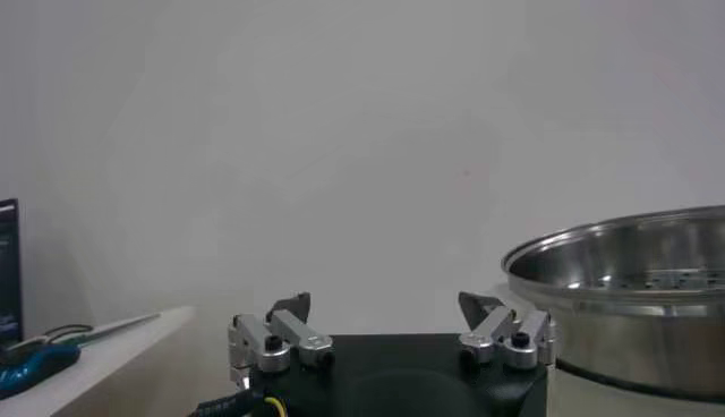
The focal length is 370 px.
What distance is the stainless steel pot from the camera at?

10 inches

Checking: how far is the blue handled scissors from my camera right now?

15 inches

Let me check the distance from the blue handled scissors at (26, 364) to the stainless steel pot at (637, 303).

22 inches

